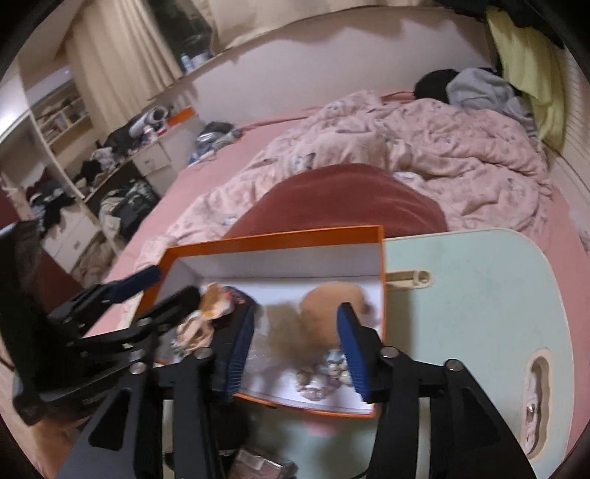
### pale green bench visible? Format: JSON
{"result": true}

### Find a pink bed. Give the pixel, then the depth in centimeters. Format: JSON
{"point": [443, 155], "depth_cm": 51.2}

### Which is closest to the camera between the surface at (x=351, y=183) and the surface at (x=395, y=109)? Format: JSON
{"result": "surface at (x=351, y=183)"}

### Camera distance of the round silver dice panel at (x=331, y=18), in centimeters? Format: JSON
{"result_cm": null}

